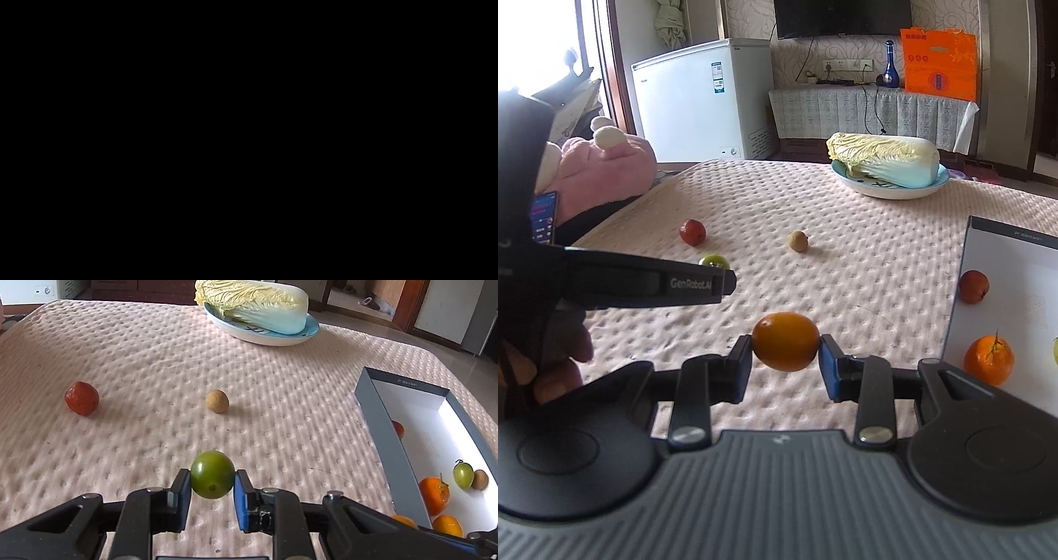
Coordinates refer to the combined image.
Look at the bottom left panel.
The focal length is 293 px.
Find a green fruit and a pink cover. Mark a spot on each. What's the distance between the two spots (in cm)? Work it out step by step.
Green fruit: at (213, 474), depth ~ 14.2 cm
Pink cover: at (135, 367), depth ~ 35.4 cm
Difference across the image ~ 12.8 cm
Depth difference = 35.4 - 14.2 = 21.2 cm
Straight-line distance = sqrt(difference across the image**2 + depth difference**2) = sqrt(12.8**2 + 21.2**2) = 24.8 cm
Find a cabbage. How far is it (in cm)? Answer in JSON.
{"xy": [253, 302], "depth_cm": 44.0}
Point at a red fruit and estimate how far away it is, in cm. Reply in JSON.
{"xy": [82, 398], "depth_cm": 26.3}
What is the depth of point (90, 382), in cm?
31.9
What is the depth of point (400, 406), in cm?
35.1
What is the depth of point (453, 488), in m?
0.241
